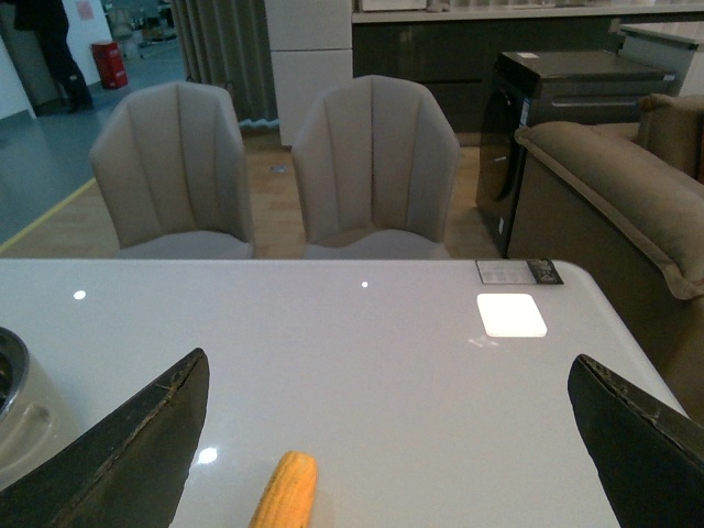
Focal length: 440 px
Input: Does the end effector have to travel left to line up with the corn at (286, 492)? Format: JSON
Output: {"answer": true}
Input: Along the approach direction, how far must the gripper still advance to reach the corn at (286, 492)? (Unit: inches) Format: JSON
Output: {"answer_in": 6}
